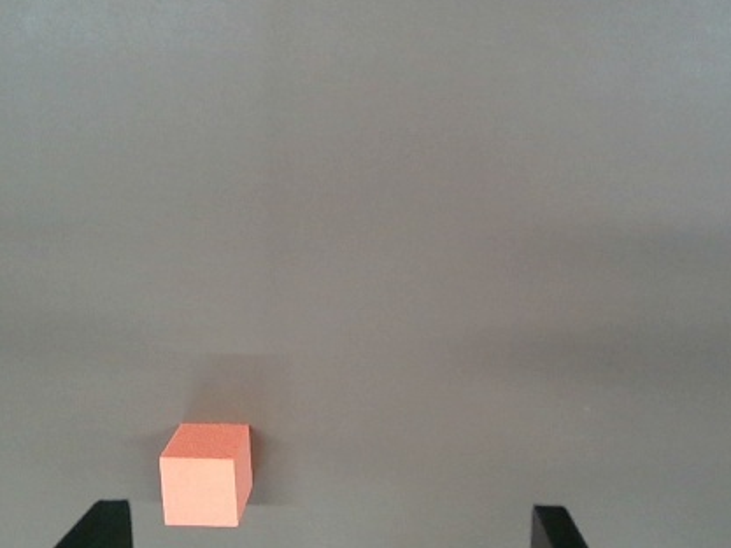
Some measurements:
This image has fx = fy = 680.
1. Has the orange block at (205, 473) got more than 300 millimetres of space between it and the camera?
Yes
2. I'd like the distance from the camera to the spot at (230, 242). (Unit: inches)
21.6
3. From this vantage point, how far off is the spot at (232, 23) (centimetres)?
50.2
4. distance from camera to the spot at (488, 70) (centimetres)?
50.5
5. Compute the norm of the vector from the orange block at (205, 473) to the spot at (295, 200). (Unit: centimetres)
22.9
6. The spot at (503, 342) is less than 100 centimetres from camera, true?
Yes
